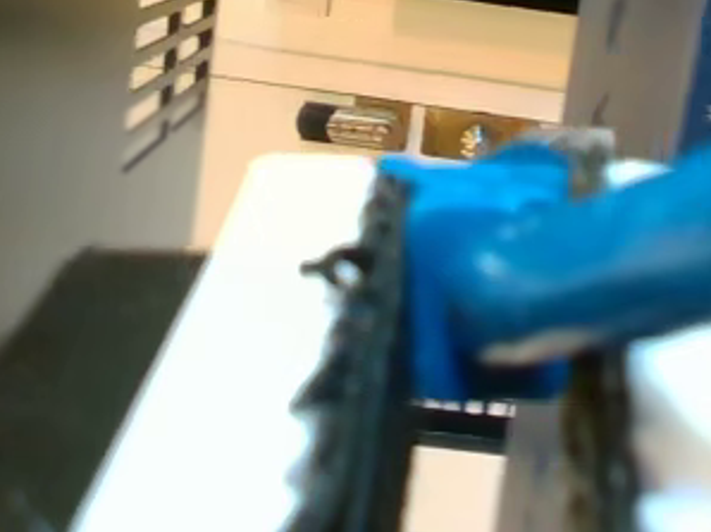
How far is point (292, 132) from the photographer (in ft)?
8.26

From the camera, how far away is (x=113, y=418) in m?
0.08

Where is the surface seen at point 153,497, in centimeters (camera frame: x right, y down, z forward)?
(-1.0, 1.1, 7.5)

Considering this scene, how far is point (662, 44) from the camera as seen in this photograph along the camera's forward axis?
0.32 meters

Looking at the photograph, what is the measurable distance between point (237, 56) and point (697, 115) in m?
2.24

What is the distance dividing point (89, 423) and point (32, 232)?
34.4 cm

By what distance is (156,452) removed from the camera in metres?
0.08

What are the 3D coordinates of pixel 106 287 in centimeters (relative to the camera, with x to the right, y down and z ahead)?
(-1.5, 0.1, 9.3)

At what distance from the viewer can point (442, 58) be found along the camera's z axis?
245.7cm

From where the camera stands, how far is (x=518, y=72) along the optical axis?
2451mm

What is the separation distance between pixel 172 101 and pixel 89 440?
1.682 feet

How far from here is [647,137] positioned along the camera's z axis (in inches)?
12.90

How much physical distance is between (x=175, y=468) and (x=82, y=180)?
0.40 m

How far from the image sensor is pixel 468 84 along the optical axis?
8.096 feet

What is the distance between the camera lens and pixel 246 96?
8.239 feet

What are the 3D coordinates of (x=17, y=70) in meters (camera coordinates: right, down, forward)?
(-0.085, -0.050, 0.381)
